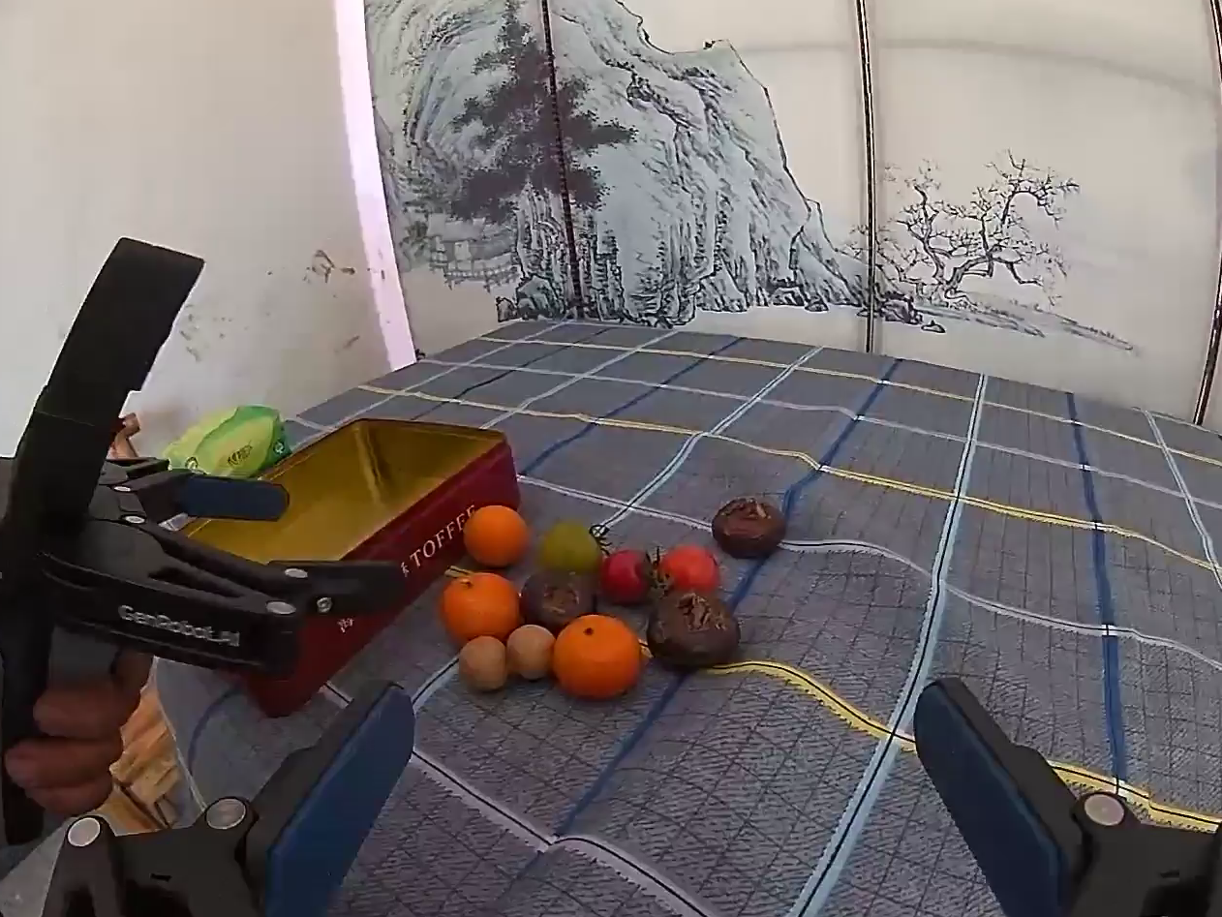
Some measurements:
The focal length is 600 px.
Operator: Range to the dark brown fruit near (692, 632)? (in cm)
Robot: Close to 26.2 centimeters.
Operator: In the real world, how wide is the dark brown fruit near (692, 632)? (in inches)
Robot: Looks like 1.6 inches.
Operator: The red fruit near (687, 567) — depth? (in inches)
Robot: Somewhere near 11.8 inches.
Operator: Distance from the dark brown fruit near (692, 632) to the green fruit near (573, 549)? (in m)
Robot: Around 0.085 meters.
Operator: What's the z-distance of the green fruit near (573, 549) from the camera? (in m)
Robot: 0.311 meters.
